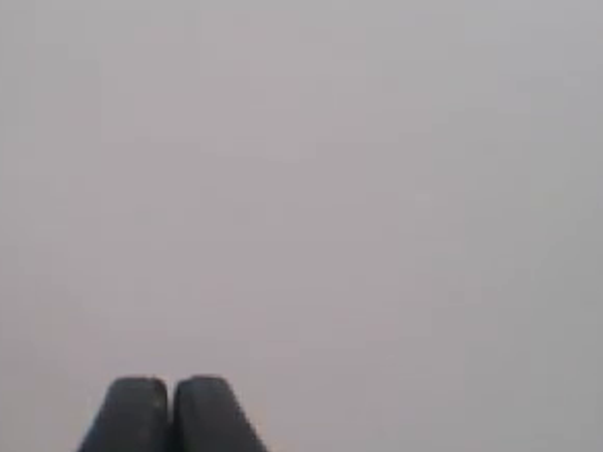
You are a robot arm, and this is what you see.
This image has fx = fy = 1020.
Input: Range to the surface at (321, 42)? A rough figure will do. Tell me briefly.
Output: Somewhere near 654 mm.
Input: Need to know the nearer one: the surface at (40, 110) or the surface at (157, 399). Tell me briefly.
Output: The closer one is the surface at (157, 399).
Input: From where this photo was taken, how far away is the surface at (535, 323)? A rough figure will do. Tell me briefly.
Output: It's about 714 mm away.
